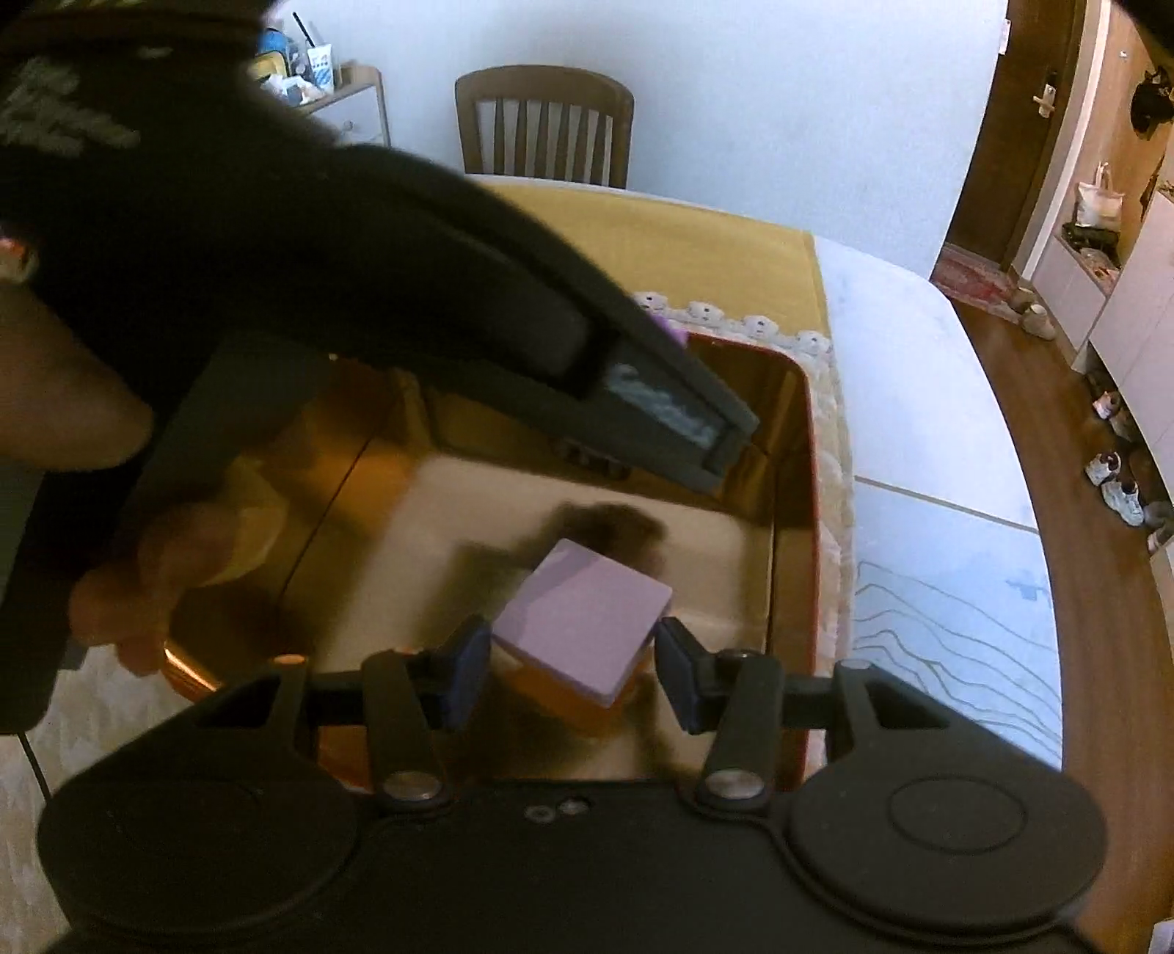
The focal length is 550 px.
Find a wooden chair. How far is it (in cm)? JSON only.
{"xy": [544, 122], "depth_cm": 90.9}
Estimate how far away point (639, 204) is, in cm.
40.9
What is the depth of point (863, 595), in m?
0.21
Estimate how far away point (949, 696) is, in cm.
17.6
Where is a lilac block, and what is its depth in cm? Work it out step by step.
Position in the image: (584, 617)
Opposite edges: (520, 584), (642, 654)
Apparent size = √((642 - 520)² + (654 - 584)²) = 141 px
Actual size ≈ 3.8 cm
Depth = focal length × actual size / apparent size = 550 × 3.8 / 141 = 14.8 cm
